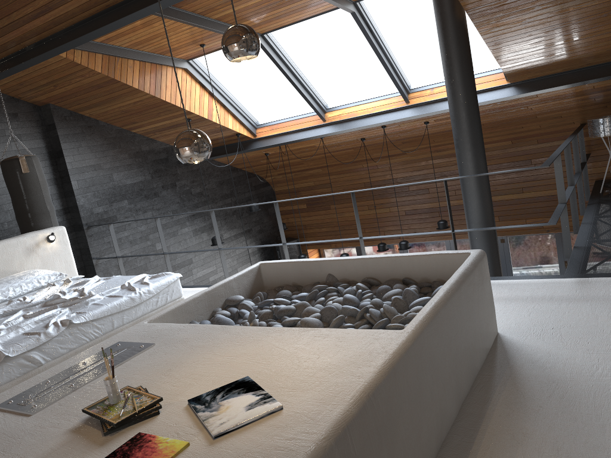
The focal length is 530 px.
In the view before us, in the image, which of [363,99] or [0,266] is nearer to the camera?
[0,266]

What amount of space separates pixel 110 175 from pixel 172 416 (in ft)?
21.2

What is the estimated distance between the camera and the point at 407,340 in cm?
226

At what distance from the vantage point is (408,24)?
6197 millimetres

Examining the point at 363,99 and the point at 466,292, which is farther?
the point at 363,99

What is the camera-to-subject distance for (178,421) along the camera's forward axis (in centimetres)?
194

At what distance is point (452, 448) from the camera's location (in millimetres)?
2401

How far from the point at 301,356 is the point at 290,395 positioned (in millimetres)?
347

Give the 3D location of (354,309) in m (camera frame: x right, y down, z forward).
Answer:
(0.29, 0.49, 3.15)

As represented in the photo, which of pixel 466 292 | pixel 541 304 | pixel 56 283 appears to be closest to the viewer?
pixel 466 292

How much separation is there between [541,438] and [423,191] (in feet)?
24.5

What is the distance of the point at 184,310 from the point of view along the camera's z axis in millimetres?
3594

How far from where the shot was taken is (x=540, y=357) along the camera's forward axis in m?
3.06

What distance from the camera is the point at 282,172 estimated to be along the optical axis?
1054 cm

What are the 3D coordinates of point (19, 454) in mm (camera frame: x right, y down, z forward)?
(-1042, 828, 1932)

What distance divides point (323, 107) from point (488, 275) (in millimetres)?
4913

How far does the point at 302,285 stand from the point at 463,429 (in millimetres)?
1882

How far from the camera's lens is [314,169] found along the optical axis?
33.7ft

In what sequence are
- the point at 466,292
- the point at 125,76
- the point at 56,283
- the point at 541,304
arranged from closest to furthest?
the point at 466,292 < the point at 541,304 < the point at 56,283 < the point at 125,76

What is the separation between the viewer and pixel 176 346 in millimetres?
2754

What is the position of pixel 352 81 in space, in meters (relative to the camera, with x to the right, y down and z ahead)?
(0.65, -2.01, 7.26)

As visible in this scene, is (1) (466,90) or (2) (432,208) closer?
(1) (466,90)

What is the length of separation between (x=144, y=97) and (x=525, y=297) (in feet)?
17.1
